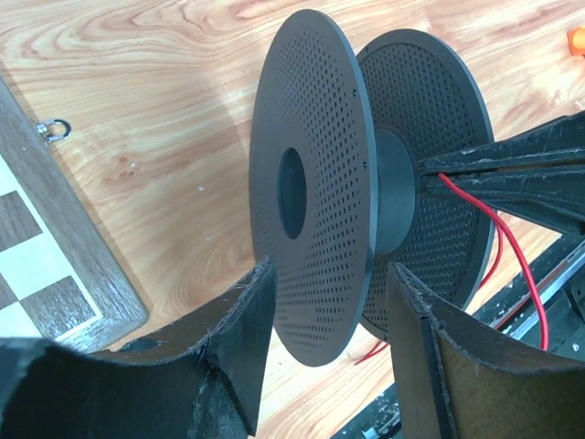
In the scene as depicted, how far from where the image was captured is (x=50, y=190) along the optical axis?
0.268m

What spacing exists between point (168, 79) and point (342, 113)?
0.213m

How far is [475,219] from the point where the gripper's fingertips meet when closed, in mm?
81

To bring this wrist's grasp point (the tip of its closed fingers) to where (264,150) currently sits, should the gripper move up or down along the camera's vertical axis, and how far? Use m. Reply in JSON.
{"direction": "up", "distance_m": 0.061}

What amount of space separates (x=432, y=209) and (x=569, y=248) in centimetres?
38.3

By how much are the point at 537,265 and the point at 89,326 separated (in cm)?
45.6

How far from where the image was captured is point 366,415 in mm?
351

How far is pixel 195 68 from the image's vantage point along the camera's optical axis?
1.086 ft

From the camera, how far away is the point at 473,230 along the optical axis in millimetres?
180

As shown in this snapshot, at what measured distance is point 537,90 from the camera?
18.34 inches

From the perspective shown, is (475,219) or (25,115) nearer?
(475,219)

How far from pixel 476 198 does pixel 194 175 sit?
0.764ft

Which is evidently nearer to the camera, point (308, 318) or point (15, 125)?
point (308, 318)

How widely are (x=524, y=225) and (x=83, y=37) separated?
0.464m

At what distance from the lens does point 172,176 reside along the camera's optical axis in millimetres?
316

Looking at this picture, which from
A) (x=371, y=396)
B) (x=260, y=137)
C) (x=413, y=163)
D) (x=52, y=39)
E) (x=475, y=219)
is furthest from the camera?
(x=371, y=396)

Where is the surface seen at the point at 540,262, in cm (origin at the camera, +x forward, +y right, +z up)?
(44.4, 29.8, -5.2)

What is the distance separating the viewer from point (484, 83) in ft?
1.434

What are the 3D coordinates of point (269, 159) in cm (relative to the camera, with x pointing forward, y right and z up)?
(23.7, -1.3, 3.5)

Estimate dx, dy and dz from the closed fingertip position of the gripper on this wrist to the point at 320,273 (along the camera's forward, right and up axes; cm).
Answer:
(3.4, -0.1, -0.6)

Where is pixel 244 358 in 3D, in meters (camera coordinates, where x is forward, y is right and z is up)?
(0.094, -0.011, -0.033)

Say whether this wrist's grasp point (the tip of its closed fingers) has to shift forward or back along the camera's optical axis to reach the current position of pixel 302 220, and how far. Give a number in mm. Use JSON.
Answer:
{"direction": "forward", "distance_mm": 65}

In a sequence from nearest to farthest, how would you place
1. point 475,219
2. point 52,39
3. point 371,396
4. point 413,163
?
point 475,219, point 413,163, point 52,39, point 371,396

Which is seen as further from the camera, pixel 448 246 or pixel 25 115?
pixel 25 115

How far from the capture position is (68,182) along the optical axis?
0.272 meters

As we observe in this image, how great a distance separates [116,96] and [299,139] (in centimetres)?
18.3

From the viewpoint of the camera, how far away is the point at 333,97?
16.4 centimetres
